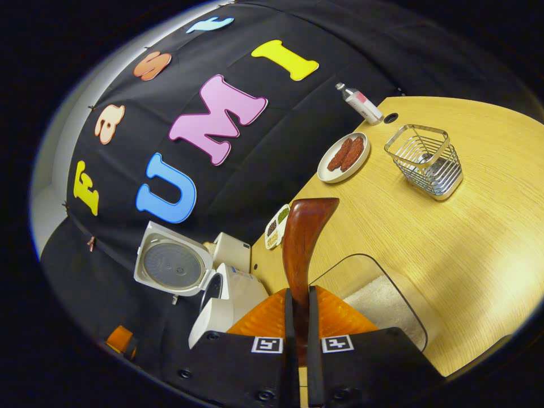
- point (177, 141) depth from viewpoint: 0.657m.
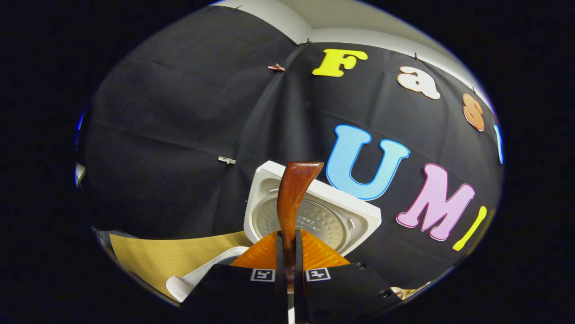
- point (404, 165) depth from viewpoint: 0.424m.
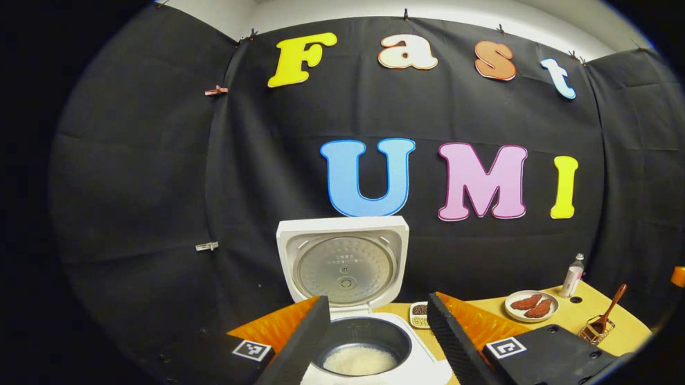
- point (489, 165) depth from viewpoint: 0.619m.
